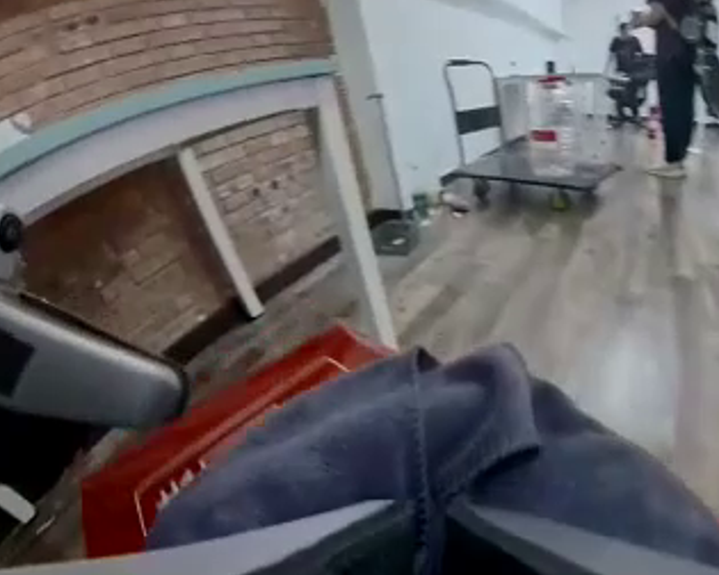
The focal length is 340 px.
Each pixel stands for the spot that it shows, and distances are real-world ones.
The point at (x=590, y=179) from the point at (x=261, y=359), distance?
1799 millimeters
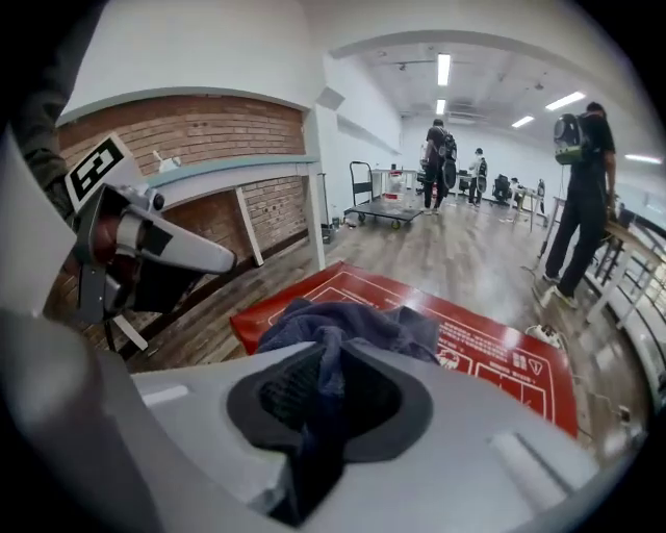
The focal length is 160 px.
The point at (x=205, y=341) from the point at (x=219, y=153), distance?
1259 millimeters
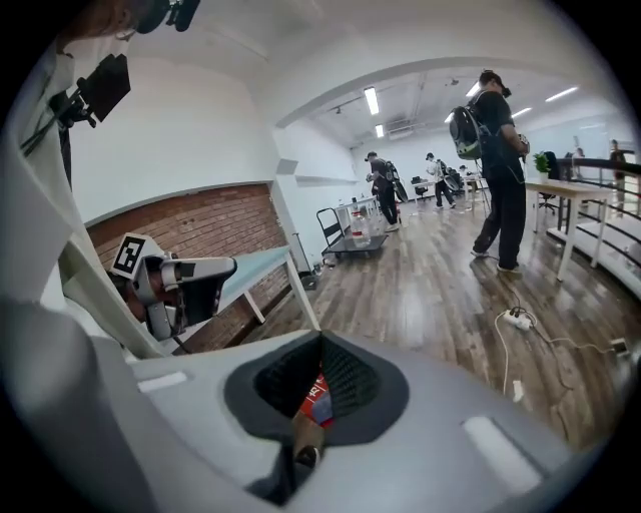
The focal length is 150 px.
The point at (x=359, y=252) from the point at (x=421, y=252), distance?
973 millimeters
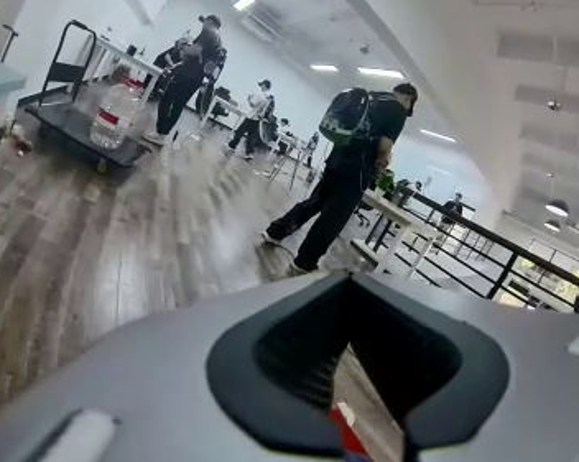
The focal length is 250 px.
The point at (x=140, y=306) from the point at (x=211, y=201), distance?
1444 millimeters
